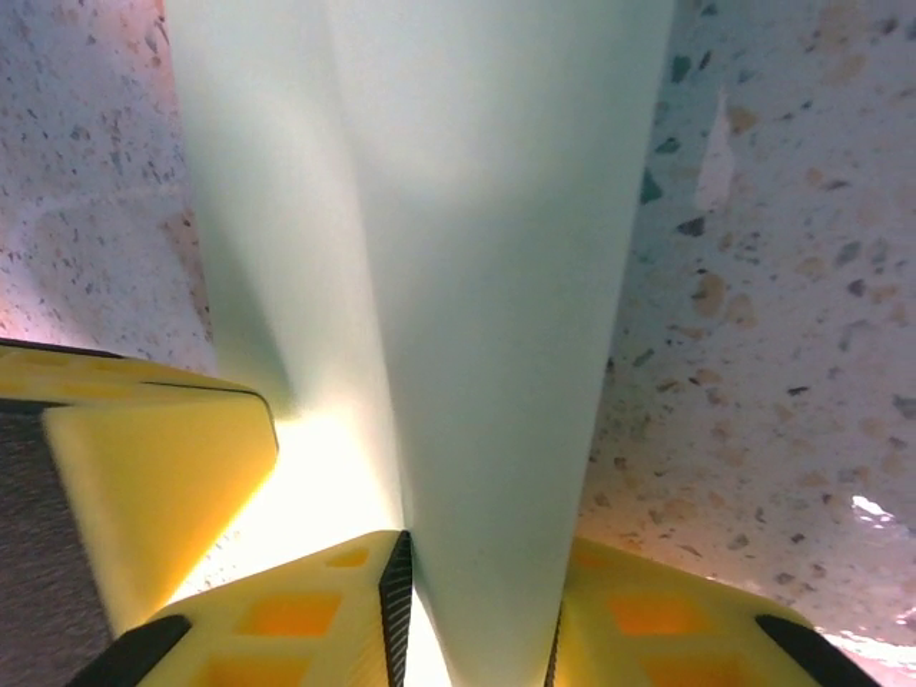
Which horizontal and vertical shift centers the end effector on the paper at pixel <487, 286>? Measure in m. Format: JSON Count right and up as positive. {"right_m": 0.002, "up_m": 0.046}
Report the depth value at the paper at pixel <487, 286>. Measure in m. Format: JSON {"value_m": 0.077}
